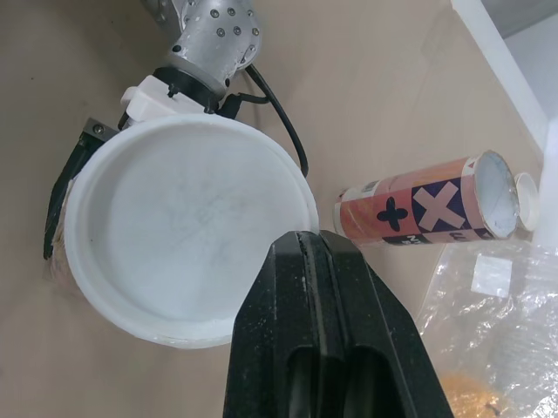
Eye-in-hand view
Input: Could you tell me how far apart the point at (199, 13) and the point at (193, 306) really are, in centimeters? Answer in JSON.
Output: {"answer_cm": 18.3}
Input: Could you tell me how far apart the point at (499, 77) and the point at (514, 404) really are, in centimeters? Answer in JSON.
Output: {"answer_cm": 55.4}
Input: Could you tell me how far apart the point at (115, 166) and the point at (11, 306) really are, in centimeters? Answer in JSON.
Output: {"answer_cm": 16.8}
